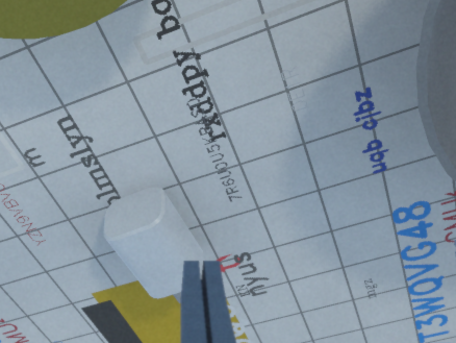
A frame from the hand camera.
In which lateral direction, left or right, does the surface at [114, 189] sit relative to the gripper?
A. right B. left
B
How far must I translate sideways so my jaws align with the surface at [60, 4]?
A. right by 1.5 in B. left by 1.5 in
B
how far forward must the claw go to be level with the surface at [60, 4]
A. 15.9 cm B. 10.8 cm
B
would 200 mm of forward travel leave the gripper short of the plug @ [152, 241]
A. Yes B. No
B
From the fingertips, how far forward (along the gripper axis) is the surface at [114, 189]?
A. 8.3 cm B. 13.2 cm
B
